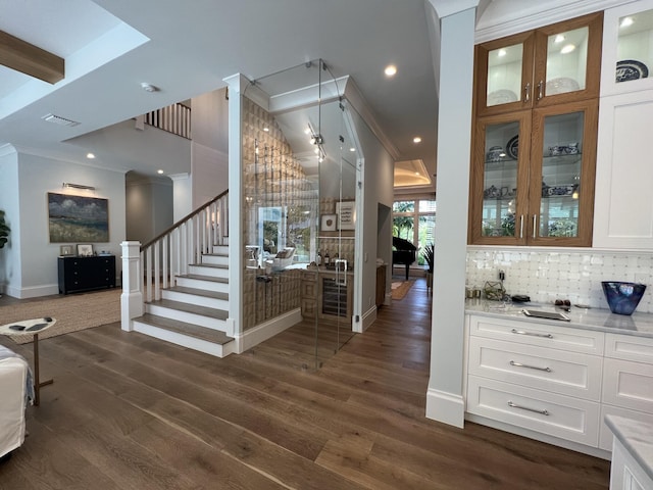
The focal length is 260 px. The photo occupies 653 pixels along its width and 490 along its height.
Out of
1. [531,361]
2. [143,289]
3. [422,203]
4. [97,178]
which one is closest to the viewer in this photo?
[531,361]

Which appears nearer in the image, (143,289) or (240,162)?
(240,162)

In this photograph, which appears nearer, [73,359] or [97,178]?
[73,359]

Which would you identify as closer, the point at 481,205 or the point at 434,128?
the point at 481,205

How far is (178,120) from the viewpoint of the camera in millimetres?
6453

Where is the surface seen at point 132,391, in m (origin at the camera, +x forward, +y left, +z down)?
(2.26, 1.71, 1.29)

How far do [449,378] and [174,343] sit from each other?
315 cm

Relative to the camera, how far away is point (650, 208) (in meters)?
1.64

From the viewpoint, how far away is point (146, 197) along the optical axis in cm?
814

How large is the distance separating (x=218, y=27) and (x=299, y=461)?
10.7ft

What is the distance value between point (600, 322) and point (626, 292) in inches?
14.9

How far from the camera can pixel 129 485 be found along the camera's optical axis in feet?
4.65

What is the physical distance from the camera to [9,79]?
3.42 meters

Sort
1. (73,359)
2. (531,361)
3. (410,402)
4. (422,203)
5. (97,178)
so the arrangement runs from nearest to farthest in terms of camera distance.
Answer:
(531,361) → (410,402) → (73,359) → (97,178) → (422,203)

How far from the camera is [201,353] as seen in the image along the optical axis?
9.87 feet

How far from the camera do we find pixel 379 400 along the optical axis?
2.17 metres

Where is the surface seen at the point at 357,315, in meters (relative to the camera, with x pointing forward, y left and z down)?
(3.77, -0.46, 1.04)

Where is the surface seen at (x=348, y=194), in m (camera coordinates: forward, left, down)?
(3.99, -0.34, -0.79)

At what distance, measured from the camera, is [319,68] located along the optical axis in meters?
2.68

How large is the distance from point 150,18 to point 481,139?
2790 millimetres

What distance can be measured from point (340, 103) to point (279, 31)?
3.59 ft

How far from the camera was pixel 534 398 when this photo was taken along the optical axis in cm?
173

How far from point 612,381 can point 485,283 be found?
96 cm
